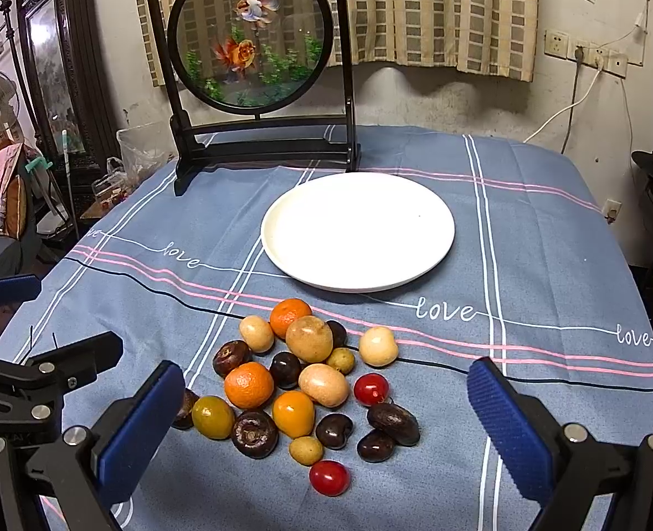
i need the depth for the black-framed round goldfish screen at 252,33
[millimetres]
About 464 millimetres.

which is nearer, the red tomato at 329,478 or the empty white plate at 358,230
The red tomato, by the look of it.

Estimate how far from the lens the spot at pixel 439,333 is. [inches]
Maybe 13.4 inches.

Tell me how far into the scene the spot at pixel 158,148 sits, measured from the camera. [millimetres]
That's 1193 millimetres.

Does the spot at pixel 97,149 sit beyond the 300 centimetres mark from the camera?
No.

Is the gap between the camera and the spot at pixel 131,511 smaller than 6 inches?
No.

